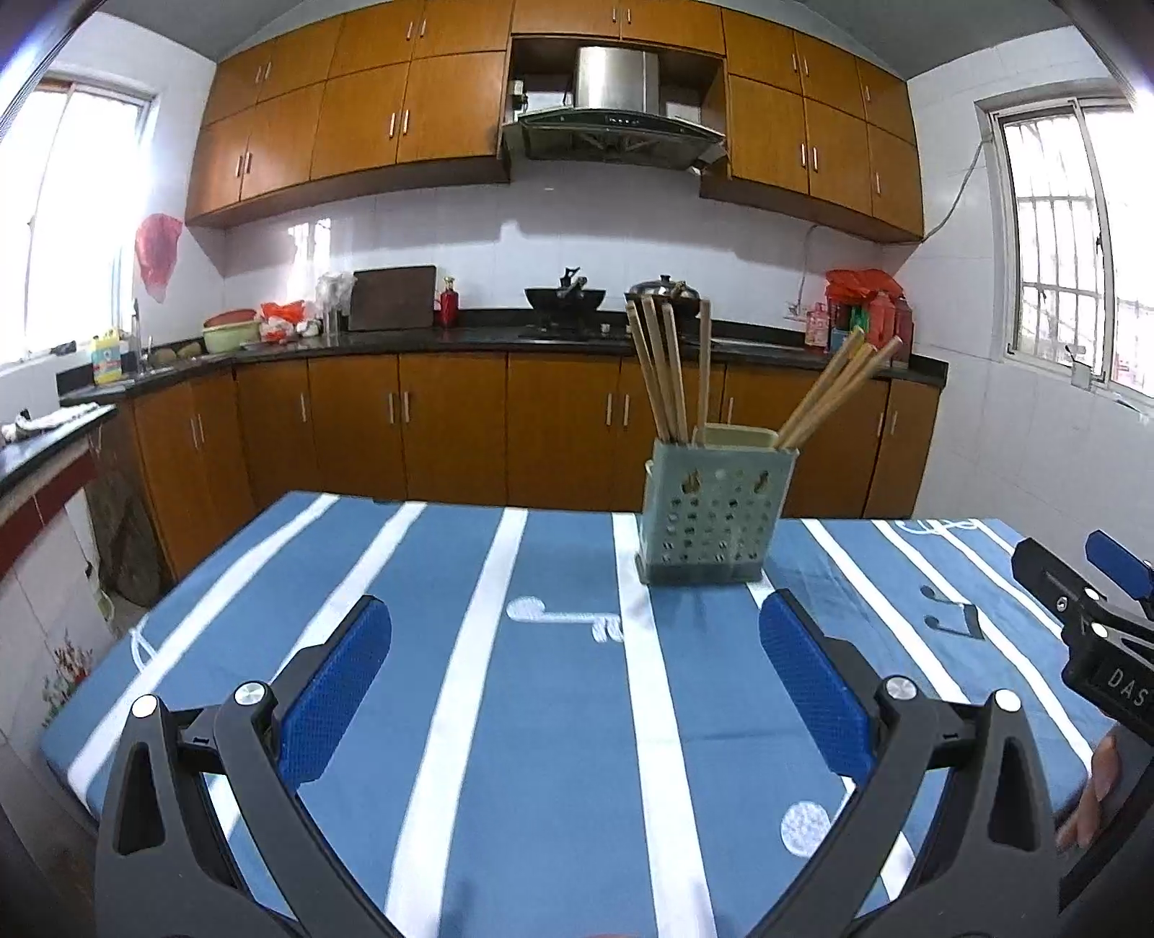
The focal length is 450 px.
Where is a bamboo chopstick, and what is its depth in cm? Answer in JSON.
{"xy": [799, 415], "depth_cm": 37.0}
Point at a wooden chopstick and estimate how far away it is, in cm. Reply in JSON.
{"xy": [667, 311], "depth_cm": 29.0}
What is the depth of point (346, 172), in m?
1.337
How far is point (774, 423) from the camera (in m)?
1.583
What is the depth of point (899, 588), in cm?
40.0
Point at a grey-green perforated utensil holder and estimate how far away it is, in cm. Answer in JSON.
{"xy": [715, 499], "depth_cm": 38.7}
